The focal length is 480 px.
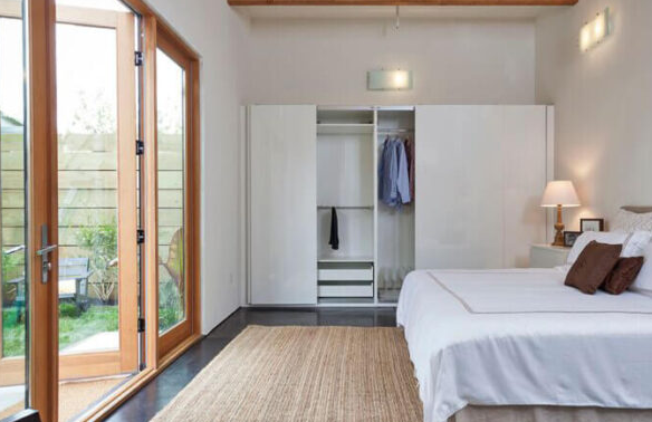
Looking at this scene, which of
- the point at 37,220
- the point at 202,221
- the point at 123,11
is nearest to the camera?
the point at 37,220

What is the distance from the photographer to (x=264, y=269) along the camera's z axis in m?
5.08

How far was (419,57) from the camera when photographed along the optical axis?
553 centimetres

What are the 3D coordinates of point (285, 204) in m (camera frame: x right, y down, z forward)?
(-0.42, -0.06, 5.06)

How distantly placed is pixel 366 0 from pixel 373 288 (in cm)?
290

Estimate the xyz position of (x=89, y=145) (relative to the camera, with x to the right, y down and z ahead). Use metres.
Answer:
(-1.34, -0.37, 2.80)

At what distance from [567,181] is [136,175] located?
370 cm

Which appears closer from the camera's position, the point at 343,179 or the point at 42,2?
the point at 42,2

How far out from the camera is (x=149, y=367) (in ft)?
10.1

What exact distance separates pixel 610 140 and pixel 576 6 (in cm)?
156

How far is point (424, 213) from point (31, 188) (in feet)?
12.0

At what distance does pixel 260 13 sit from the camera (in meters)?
5.36

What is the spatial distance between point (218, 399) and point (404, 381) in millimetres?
1064

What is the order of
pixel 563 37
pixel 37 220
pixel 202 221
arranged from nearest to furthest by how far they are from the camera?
pixel 37 220
pixel 202 221
pixel 563 37

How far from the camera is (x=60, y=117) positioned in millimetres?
2561

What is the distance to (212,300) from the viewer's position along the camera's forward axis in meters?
4.14

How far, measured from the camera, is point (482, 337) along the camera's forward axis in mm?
1967

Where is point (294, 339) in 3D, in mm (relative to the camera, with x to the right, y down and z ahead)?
(-244, 1014, 3766)

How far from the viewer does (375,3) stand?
15.5 feet

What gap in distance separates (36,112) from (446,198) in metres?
3.78

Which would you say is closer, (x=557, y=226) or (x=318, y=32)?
(x=557, y=226)

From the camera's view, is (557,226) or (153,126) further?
(557,226)

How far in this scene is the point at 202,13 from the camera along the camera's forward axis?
398 cm
